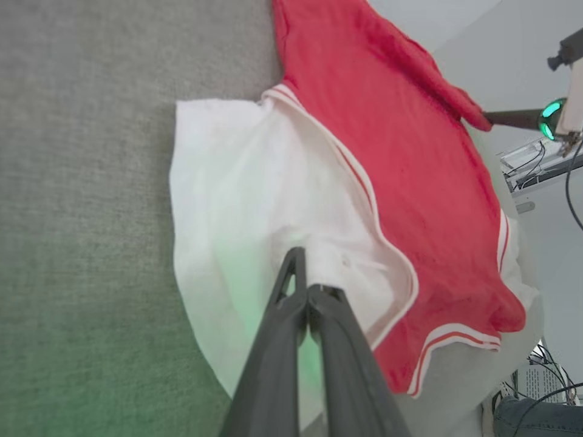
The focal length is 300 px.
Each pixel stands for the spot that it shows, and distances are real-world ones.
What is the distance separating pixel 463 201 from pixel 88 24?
31.8 centimetres

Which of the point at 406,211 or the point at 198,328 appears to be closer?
the point at 198,328

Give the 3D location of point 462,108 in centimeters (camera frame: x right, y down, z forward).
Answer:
(20.9, -13.5, 35.1)

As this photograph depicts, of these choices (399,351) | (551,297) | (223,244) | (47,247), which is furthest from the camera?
(551,297)

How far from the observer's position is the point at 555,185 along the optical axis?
1.275m

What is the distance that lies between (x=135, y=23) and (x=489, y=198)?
0.378 metres

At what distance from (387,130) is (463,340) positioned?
0.183m

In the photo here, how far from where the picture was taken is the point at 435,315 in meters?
0.216

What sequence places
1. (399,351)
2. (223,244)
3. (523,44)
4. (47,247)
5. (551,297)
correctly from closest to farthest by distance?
(47,247), (223,244), (399,351), (523,44), (551,297)

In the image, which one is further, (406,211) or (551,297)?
(551,297)

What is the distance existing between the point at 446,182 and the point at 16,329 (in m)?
0.311

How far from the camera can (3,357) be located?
3.55 inches

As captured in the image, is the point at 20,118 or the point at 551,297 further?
the point at 551,297

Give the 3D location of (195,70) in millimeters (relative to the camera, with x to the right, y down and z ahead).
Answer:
(-47, -72, 146)

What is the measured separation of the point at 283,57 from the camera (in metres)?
0.182

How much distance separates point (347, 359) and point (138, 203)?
0.096 metres

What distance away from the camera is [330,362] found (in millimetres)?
65

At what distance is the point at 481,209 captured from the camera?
1.061 feet

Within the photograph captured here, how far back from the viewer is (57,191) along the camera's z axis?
0.104 meters

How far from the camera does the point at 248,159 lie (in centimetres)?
14.3

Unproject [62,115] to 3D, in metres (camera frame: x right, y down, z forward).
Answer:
(-0.083, -0.037, 0.110)

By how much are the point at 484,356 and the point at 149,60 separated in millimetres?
348

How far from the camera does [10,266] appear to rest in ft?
0.309
